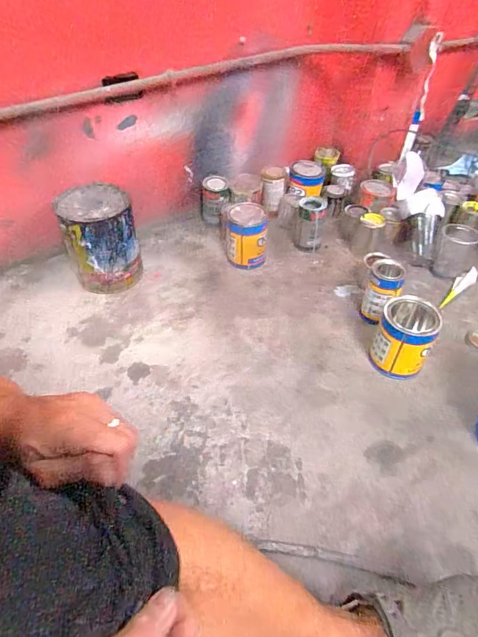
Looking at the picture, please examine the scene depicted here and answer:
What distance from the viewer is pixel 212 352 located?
83.2 cm

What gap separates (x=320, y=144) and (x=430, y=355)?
0.752 m

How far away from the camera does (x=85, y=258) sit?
870mm

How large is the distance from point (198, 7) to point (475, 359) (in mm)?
966

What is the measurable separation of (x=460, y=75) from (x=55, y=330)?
1.540m

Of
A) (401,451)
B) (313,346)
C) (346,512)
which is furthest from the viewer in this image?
(313,346)

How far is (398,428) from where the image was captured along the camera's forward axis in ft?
2.292

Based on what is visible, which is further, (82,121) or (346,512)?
(82,121)

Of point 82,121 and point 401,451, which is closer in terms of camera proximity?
point 401,451

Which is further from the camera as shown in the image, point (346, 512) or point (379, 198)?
point (379, 198)

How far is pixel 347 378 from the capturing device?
30.87 inches

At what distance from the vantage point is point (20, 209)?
92.0cm

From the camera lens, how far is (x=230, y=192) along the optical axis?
108.0 cm

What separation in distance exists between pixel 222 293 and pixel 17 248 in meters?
0.509

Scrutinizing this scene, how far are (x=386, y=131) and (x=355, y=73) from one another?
8.13 inches

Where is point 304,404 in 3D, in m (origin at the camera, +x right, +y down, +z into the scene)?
(0.123, 0.161, 0.738)

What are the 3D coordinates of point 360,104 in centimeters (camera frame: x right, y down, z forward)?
(34.9, -61.4, 113.3)

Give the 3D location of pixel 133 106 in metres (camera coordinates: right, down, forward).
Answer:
(-0.237, -0.479, 0.890)

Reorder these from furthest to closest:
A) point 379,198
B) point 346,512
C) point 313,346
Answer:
point 379,198
point 313,346
point 346,512

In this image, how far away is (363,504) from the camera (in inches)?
23.95

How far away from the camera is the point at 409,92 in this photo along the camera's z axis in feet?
3.565

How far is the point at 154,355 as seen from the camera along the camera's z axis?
822 millimetres

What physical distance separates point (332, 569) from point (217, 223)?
86.2 centimetres
